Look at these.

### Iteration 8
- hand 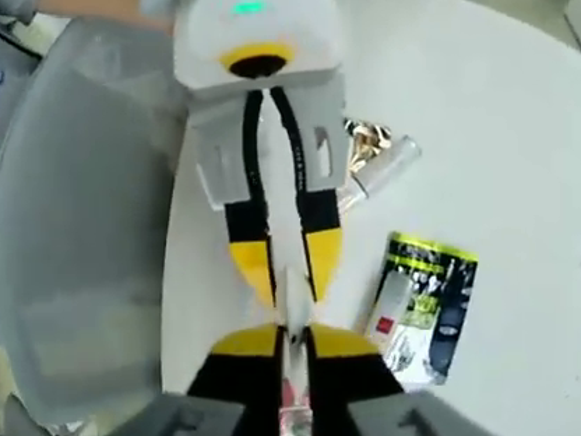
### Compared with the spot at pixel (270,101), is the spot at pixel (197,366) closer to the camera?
yes


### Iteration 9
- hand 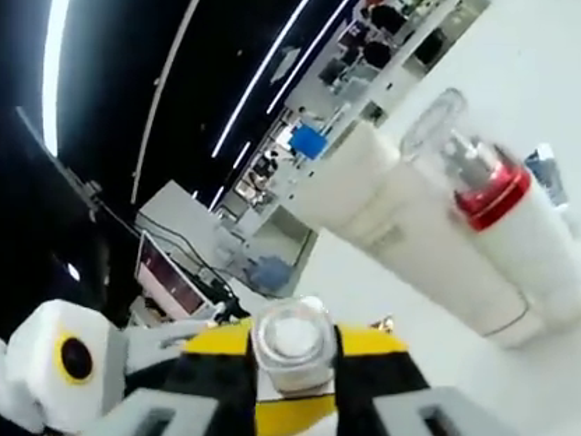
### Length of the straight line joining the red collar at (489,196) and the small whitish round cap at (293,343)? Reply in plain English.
The segment joining the red collar at (489,196) and the small whitish round cap at (293,343) has a length of 95 mm.

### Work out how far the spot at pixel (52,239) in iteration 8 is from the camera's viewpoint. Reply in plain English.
The spot at pixel (52,239) in iteration 8 sits 209 mm from the camera.

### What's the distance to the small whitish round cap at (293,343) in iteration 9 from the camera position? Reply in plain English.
Measured from the camera, the small whitish round cap at (293,343) in iteration 9 is 97 mm away.

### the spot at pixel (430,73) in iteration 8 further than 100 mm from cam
yes

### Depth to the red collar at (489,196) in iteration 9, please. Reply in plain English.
Seen from the camera, the red collar at (489,196) in iteration 9 lies at a depth of 99 mm.

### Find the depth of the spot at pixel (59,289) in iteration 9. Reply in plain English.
The depth at the spot at pixel (59,289) in iteration 9 is 2498 mm.

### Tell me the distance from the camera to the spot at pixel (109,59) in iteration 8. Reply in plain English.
The estimated depth of the spot at pixel (109,59) in iteration 8 from the camera is 229 mm.

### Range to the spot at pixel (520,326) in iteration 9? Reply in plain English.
The spot at pixel (520,326) in iteration 9 has a depth from the camera of 141 mm.

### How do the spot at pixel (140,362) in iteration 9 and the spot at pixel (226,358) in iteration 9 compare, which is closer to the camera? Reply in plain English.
Of the spot at pixel (140,362) in iteration 9 and the spot at pixel (226,358) in iteration 9, the shallower in depth is the spot at pixel (226,358) in iteration 9.

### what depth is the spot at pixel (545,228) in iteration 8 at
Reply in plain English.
The depth at the spot at pixel (545,228) in iteration 8 is 291 mm.

